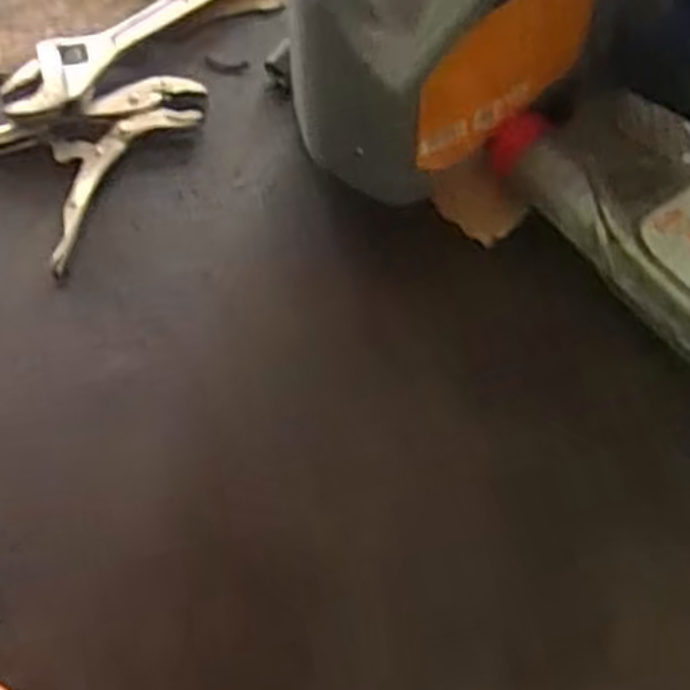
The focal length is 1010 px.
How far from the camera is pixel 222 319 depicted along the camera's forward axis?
25.28 inches

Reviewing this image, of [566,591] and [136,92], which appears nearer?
[566,591]

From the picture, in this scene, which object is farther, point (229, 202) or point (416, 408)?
point (229, 202)

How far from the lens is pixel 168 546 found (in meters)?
0.569

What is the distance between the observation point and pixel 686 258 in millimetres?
589

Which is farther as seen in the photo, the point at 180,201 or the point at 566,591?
the point at 180,201

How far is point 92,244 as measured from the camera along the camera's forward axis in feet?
2.178

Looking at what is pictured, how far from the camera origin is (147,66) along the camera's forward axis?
2.370 feet

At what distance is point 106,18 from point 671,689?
586 mm

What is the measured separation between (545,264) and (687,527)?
0.585 feet

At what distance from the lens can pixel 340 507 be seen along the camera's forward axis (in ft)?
1.925

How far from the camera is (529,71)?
614mm

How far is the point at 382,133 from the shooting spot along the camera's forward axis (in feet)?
1.957

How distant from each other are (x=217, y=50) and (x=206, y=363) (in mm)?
251

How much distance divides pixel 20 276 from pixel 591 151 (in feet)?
1.232

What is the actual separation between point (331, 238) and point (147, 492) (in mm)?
206

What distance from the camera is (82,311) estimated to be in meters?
0.648

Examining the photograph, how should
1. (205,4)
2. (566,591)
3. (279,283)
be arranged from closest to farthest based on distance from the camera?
1. (566,591)
2. (279,283)
3. (205,4)

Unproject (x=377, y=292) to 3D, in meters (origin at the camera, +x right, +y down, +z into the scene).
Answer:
(0.020, -0.034, 0.644)

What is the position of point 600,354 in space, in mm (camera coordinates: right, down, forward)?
(153, 5, 615)

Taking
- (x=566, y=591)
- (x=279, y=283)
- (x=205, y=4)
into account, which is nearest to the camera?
(x=566, y=591)

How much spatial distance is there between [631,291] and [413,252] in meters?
0.139

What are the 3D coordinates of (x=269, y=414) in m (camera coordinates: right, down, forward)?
(-0.046, 0.041, 0.607)
